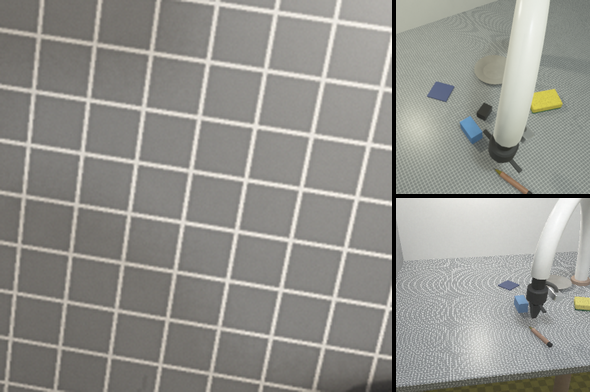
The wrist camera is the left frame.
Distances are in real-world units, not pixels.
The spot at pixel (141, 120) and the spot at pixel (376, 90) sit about 0.036 m from each other.
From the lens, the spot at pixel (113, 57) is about 0.112 m away.
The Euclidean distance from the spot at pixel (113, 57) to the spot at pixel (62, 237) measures 0.031 m.
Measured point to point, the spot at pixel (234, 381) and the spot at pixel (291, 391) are 0.010 m apart.
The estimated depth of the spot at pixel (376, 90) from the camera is 0.111 m.
